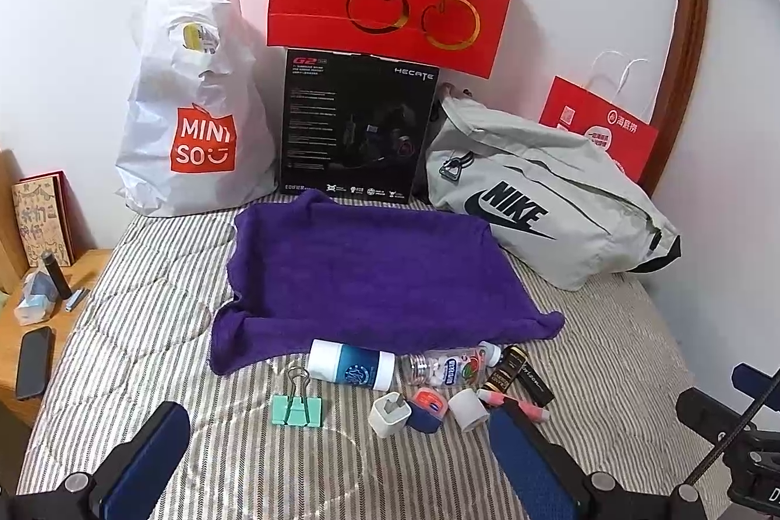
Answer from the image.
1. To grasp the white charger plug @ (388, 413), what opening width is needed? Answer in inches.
1.5 in.
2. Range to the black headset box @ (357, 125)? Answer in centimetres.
46.6 cm.
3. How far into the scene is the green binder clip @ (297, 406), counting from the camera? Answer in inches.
12.0 in.
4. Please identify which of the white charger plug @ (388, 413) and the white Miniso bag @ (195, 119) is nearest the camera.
The white charger plug.
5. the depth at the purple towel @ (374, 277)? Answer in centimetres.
42.8 cm.
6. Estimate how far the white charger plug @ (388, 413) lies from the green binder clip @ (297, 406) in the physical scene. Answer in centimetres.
8.0 cm.
